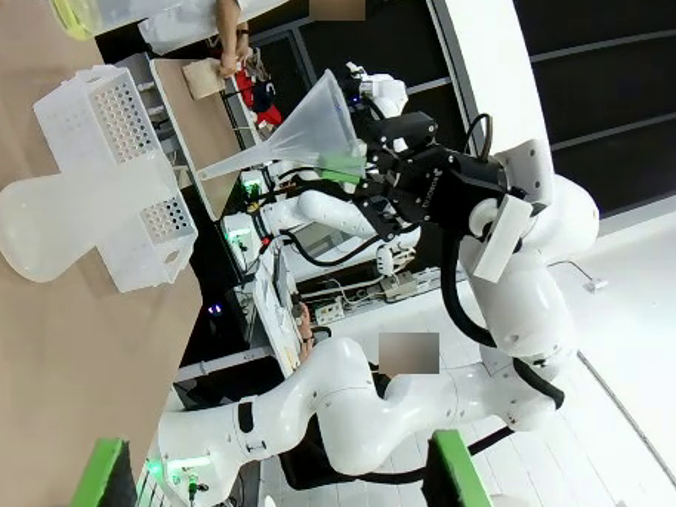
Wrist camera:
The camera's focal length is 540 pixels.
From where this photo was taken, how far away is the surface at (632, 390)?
about 315.5cm
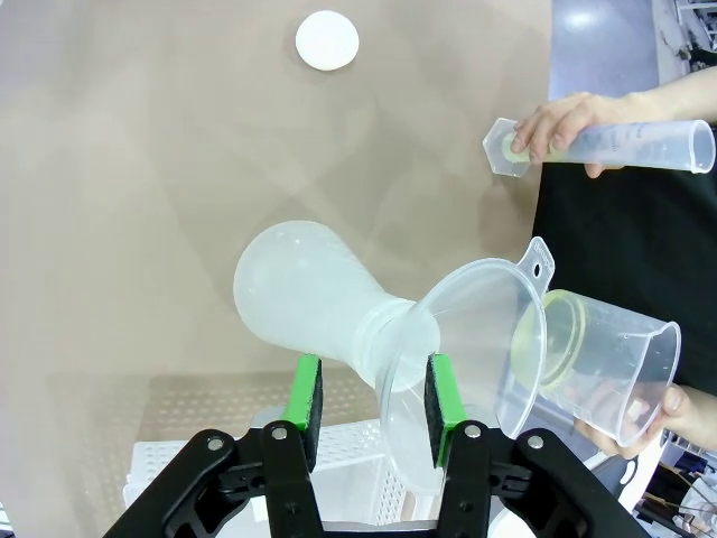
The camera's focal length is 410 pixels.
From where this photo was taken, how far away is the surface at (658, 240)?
about 36.9cm
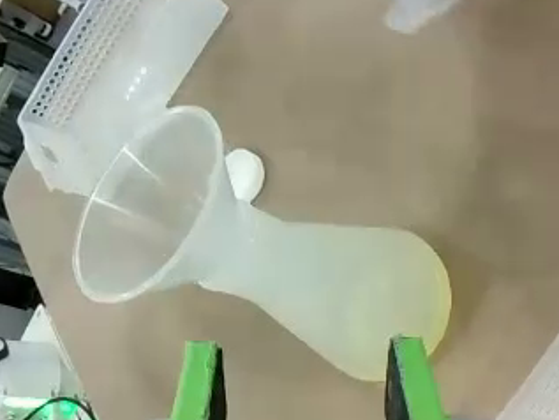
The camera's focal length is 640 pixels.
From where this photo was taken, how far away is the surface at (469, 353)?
about 38.6cm
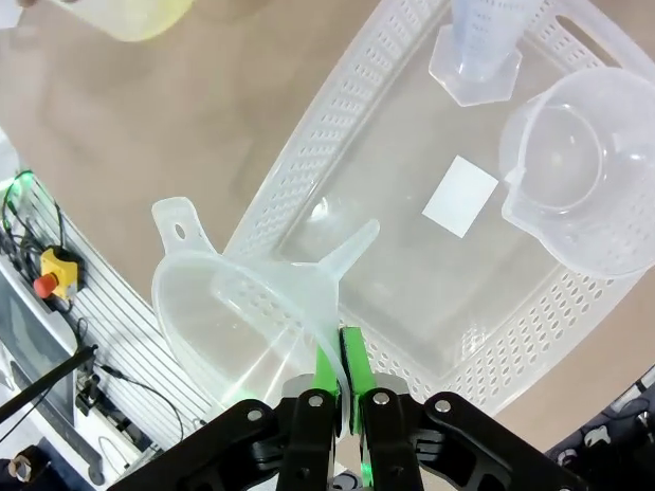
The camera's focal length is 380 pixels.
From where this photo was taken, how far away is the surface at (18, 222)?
about 65.6cm
